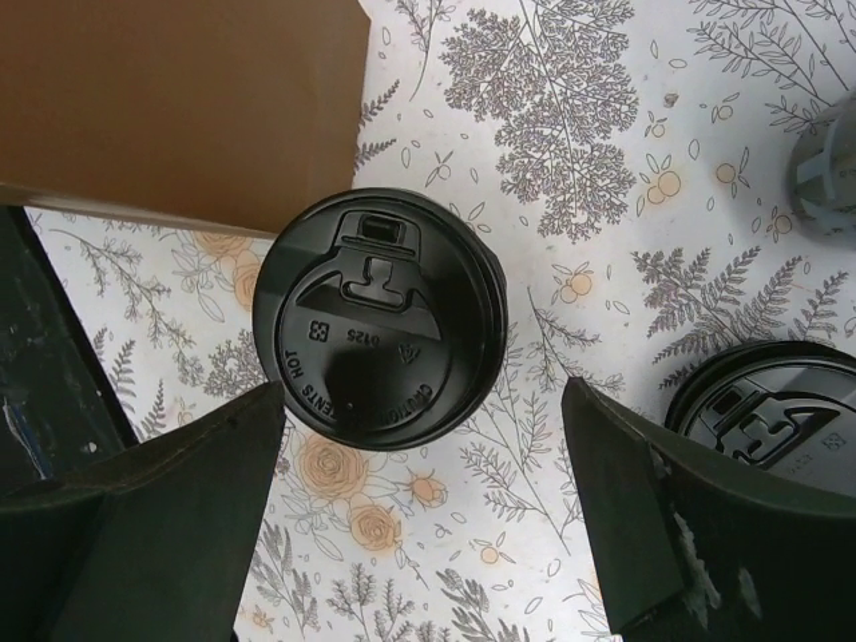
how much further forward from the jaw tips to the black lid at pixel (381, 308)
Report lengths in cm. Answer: Around 3.2 cm forward.
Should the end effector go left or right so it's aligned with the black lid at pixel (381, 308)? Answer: Left, I think.
